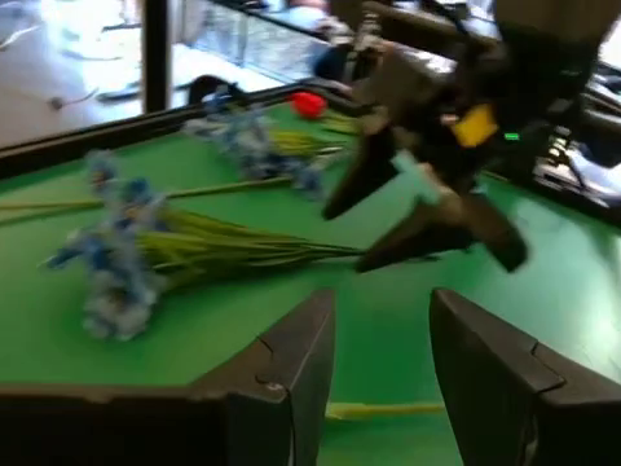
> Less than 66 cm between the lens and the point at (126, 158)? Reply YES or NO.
YES.
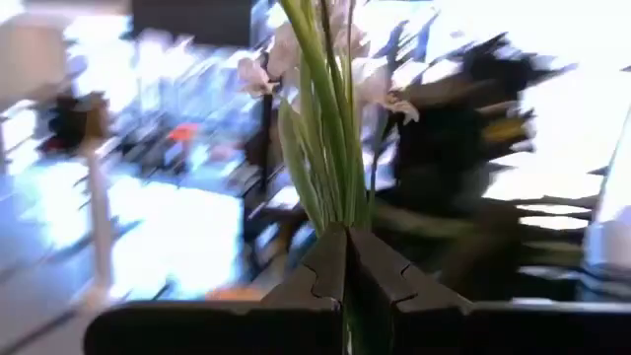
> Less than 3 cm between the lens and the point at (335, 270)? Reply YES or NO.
NO.
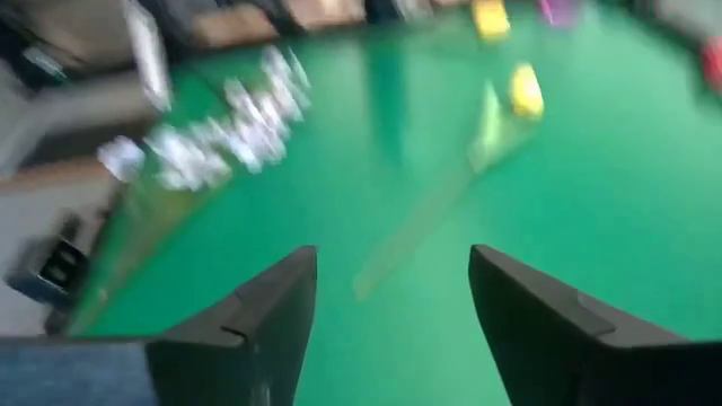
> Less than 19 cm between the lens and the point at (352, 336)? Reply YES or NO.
NO.
